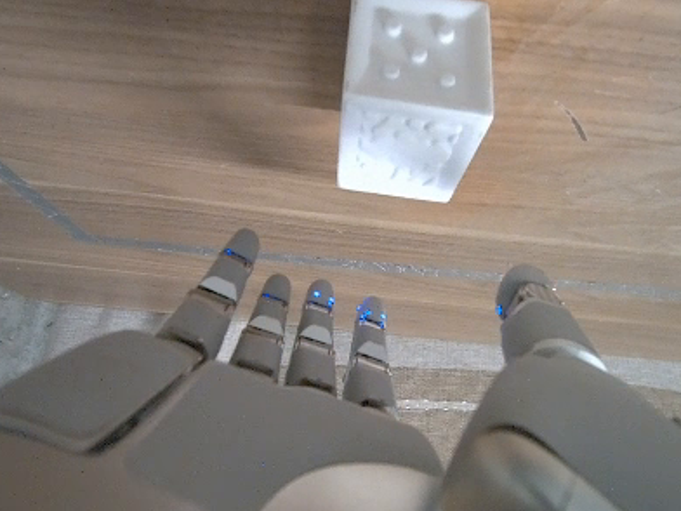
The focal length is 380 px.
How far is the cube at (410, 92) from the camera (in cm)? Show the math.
Real span ≈ 5.1 cm
Opposite edges: (343, 85), (493, 102)
Apparent span = √((493 - 343)² + (102 - 85)²) = 151 px
Depth = focal length × real span / apparent span = 380 × 5.1 / 151 = 12.8 cm
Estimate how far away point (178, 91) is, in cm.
20.1
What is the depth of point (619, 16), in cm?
15.2
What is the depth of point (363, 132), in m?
0.140
